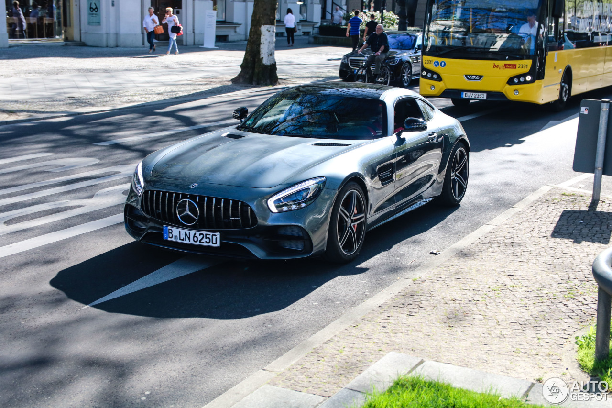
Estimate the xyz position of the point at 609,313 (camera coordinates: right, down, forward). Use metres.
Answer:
(1.63, 0.59, 3.87)

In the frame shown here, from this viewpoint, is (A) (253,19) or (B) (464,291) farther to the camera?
(A) (253,19)

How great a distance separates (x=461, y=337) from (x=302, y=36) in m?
45.5

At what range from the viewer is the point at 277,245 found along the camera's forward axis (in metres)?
5.77

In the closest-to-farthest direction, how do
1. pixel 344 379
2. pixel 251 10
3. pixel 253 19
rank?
pixel 344 379 → pixel 253 19 → pixel 251 10

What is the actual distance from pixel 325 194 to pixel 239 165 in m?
0.79

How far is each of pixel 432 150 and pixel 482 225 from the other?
3.09 feet

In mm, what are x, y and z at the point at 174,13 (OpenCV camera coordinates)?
(-6445, -9368, 35344)

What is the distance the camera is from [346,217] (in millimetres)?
6176

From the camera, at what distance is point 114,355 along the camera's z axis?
4.47m

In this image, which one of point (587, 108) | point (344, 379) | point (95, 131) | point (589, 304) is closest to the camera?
point (344, 379)

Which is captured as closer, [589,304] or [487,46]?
[589,304]

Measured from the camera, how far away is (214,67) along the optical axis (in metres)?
25.9

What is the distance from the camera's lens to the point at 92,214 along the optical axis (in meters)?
7.74

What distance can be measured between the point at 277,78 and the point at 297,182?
16000 millimetres

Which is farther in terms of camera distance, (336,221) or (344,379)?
(336,221)

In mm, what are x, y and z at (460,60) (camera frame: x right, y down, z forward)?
(3339, -3106, 15586)

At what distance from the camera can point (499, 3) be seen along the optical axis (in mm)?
15172

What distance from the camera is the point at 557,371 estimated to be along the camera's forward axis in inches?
158

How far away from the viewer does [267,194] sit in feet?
18.7

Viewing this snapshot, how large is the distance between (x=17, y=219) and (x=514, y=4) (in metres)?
11.5

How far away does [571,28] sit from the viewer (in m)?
16.8

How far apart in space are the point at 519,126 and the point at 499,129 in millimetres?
805
